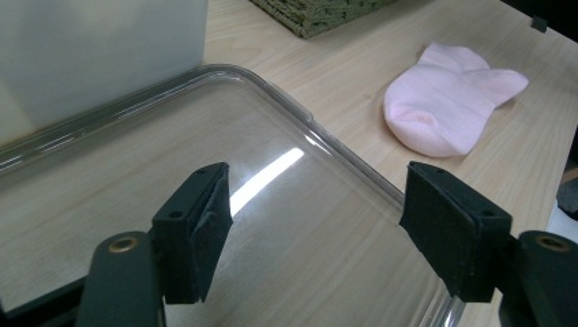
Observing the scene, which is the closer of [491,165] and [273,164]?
[273,164]

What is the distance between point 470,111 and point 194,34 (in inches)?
8.97

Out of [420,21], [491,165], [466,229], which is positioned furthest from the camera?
[420,21]

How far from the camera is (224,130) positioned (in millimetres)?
180

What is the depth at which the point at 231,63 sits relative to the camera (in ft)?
0.717

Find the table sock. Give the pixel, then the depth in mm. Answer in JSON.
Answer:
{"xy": [450, 113], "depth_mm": 243}

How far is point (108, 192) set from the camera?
141mm

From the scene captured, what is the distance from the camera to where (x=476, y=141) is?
22.4 cm

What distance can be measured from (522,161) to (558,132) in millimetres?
75

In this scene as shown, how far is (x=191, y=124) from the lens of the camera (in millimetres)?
176

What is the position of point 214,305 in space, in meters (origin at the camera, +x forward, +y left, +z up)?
(0.125, 0.032, -0.060)

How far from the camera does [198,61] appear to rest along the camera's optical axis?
19.9 cm

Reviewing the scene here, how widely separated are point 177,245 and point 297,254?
8.6 centimetres

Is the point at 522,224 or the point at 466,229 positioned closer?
the point at 466,229

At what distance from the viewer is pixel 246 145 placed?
6.97 inches

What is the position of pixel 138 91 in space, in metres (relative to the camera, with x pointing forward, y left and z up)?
(0.175, 0.090, 0.043)

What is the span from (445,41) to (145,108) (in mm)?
312

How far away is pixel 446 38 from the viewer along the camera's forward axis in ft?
1.071
